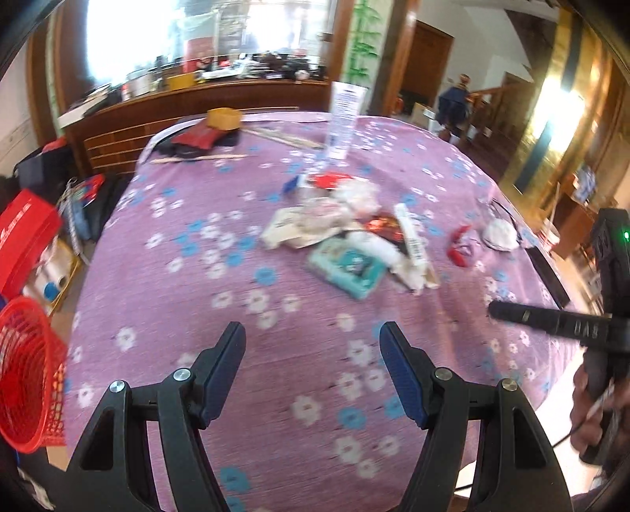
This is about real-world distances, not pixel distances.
how far the point at (298, 117) from the point at (475, 303) Answer: Roughly 61.4 cm.
Which has the lower depth value, the point at (110, 301) or the point at (298, 117)? Answer: The point at (110, 301).
For this image, is the point at (467, 324) less than 40 cm away from the camera? Answer: Yes.
Range to the point at (423, 198)? Answer: Roughly 41.4 cm.
So how far is the point at (110, 301) from the point at (467, 324)? Answer: Roughly 42.5 cm.
